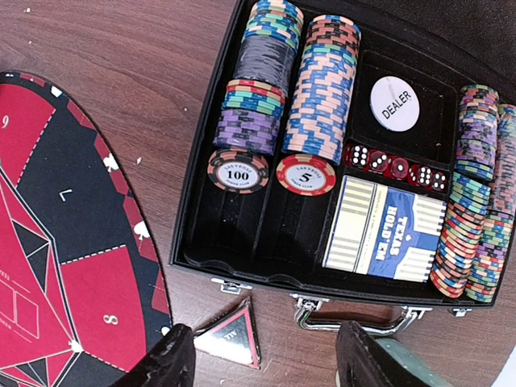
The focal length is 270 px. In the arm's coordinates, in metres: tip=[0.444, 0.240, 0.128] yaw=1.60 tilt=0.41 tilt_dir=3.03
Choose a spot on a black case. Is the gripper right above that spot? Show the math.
Black case: at (264, 238)
Going straight down, the gripper lands at: (258, 278)
Gap right in the image ≈ 0.006 m
Gap up in the image ≈ 0.021 m
Image right, in the arm's axes = (cos(yaw), sin(yaw)) = (cos(1.60), sin(1.60)) = (-0.029, 1.000)
Image up, in the arm's axes = (-sin(yaw), cos(yaw)) = (-1.000, -0.029)
Move = gap right × image right + gap up × image up = 0.006 × (-0.029, 1.000) + 0.021 × (-1.000, -0.029) = (-0.021, 0.005) m
Target = tip + move = (0.444, 0.240) + (-0.021, 0.005) = (0.423, 0.245) m
Length of the move = √((-0.021)² + 0.005²) = 0.022 m
Lined up (within 0.02 m)? 0.022 ≥ 0.02, so no
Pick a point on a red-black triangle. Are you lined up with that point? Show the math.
Red-black triangle: at (230, 339)
Going straight down, the gripper lands at: (258, 278)
Gap right in the image ≈ -0.023 m
Gap up in the image ≈ -0.064 m
Image right, in the arm's axes = (cos(yaw), sin(yaw)) = (cos(1.60), sin(1.60)) = (-0.029, 1.000)
Image up, in the arm's axes = (-sin(yaw), cos(yaw)) = (-1.000, -0.029)
Move = gap right × image right + gap up × image up = -0.023 × (-0.029, 1.000) + (-0.064) × (-1.000, -0.029) = (0.065, -0.021) m
Target = tip + move = (0.444, 0.240) + (0.065, -0.021) = (0.509, 0.219) m
Length of the move = √(0.065² + (-0.021)²) = 0.068 m
Lined up (within 0.02 m)? 0.068 ≥ 0.02, so no
